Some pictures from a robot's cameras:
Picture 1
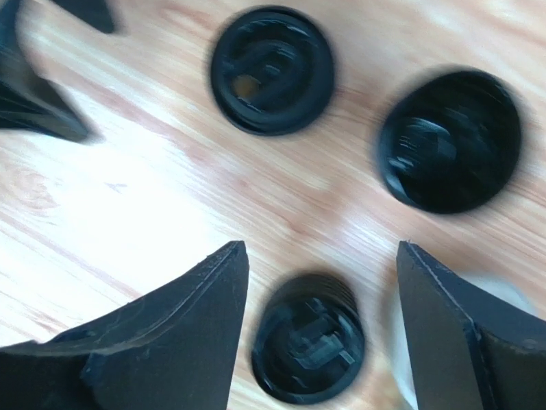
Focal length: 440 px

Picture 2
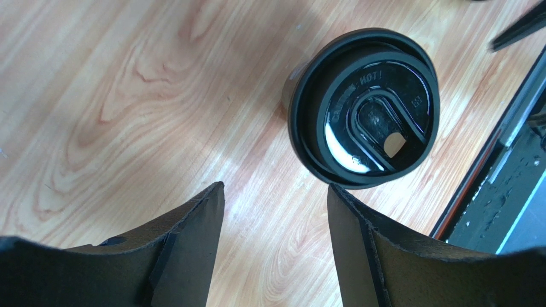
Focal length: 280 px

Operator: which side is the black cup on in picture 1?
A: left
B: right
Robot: B: right
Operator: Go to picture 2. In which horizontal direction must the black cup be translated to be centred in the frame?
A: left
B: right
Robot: A: left
